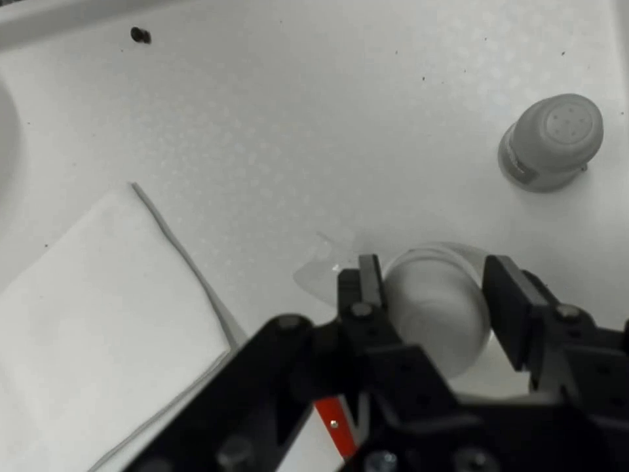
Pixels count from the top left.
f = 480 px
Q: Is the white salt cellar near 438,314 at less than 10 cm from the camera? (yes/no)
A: no
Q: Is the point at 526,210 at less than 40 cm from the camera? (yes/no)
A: yes
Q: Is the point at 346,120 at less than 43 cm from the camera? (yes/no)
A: yes
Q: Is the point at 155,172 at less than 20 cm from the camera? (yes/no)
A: no
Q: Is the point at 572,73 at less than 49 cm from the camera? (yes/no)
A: yes
